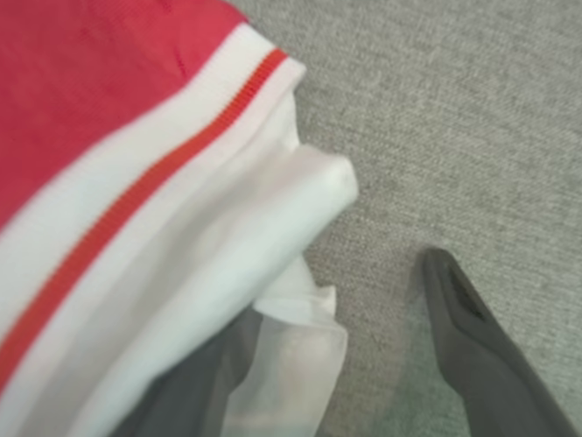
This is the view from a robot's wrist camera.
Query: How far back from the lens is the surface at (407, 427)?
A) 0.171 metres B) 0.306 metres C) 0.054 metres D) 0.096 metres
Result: D
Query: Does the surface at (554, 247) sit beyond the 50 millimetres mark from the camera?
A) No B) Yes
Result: B
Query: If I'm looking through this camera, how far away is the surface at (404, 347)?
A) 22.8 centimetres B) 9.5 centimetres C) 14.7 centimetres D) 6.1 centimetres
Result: B
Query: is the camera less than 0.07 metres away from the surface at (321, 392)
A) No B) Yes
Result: A
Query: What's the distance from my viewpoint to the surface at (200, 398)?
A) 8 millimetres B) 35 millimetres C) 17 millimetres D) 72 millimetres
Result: D
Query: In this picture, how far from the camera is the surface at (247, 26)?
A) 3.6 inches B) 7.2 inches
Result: A
